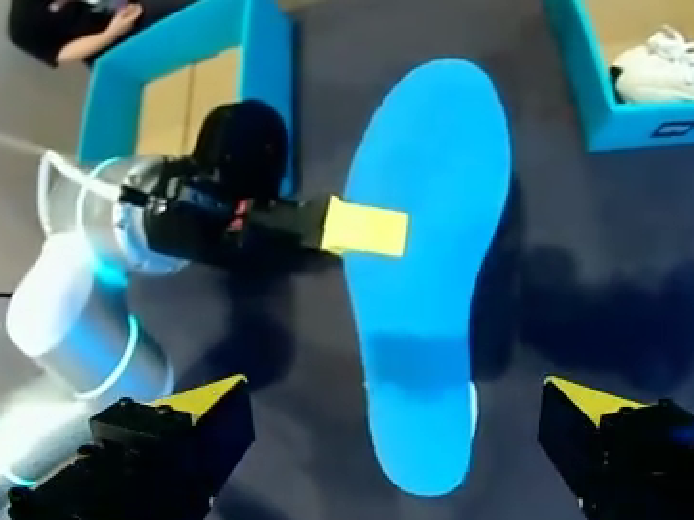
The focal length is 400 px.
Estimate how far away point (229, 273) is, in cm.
58.4
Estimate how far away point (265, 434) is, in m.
0.547
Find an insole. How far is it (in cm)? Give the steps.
Pixel: (432, 160)
Opposite edges: (343, 264), (474, 283)
Apparent size = √((474 − 343)² + (283 − 264)²) = 132 px
True size ≈ 6.8 cm
Distance = focal length × true size ÷ apparent size = 400 × 6.8 ÷ 132 = 20.6 cm
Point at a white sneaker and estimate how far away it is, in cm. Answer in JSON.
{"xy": [673, 68], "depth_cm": 38.0}
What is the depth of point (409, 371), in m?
0.199
